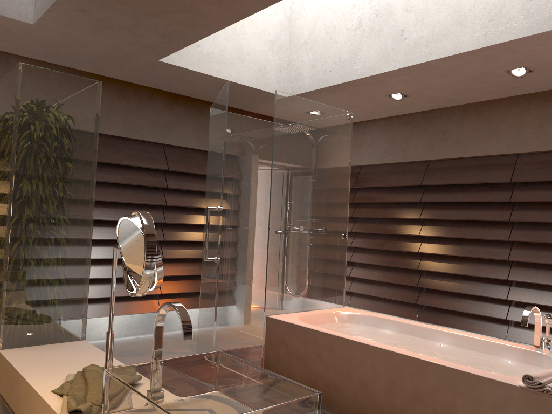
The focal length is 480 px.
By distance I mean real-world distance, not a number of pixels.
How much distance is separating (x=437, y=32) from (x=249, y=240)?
7.92 ft

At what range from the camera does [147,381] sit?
1226 mm

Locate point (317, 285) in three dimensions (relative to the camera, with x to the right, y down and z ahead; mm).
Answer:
(343, 649, 3930)

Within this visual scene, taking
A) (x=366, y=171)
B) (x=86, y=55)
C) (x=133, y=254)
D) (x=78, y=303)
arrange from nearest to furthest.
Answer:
(x=133, y=254)
(x=78, y=303)
(x=86, y=55)
(x=366, y=171)

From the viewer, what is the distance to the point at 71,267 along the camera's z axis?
215 cm

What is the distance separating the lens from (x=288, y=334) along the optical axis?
3.36 m

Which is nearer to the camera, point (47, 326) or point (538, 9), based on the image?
point (47, 326)

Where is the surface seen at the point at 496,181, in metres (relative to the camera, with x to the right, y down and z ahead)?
(2.18, -0.25, 4.73)

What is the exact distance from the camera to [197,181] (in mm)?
5436

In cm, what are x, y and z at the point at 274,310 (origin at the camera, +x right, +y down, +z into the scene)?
(-1, 79, 362)

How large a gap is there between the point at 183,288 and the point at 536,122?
397 cm

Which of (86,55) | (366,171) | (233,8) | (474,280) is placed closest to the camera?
(233,8)

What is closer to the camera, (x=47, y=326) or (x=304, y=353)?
(x=47, y=326)

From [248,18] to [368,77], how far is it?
1.35m

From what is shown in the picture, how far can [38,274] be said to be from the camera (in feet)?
6.75

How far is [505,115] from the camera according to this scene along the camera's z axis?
478 centimetres

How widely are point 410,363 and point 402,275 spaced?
3.01m

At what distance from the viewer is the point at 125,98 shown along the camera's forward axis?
4.90 metres

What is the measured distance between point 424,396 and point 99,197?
347 cm

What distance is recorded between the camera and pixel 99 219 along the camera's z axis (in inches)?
183

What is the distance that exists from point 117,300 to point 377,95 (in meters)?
3.32

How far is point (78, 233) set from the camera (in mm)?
2172

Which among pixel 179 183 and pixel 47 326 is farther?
pixel 179 183
